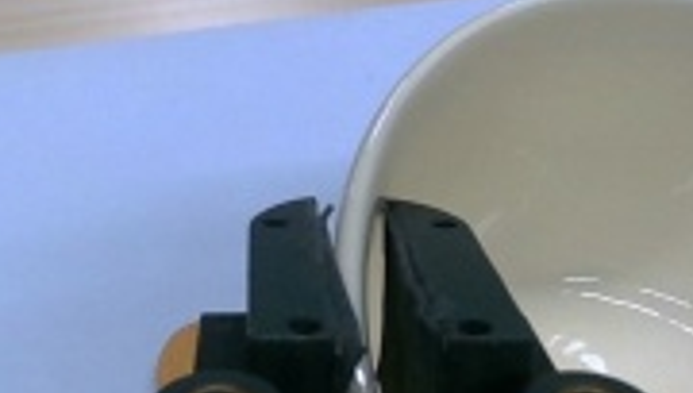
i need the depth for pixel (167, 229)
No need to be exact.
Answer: 22 centimeters.
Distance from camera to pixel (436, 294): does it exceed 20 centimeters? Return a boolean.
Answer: False
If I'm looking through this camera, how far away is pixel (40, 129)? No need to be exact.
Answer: 24 centimeters.
